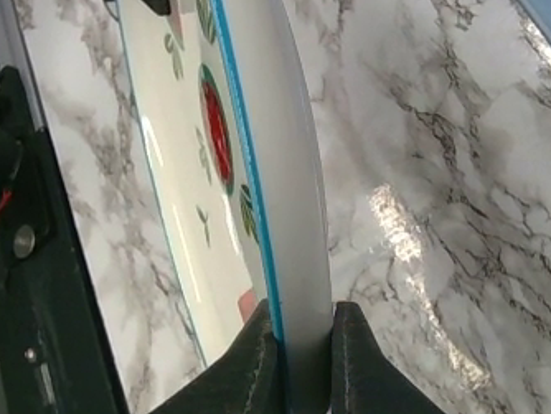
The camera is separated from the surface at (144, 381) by 19.2 inches.
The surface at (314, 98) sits 17.2 inches from the camera.
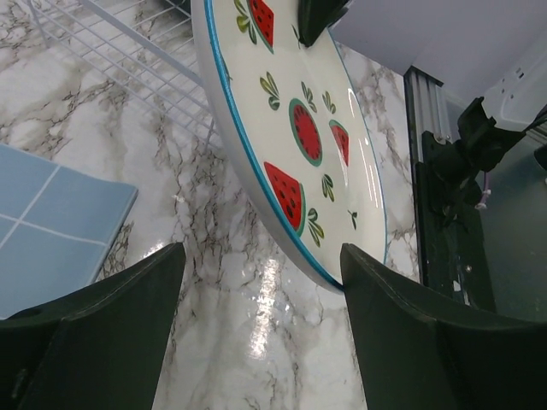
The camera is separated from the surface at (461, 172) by 21.9 inches.
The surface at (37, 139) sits 13.8 inches from the camera.
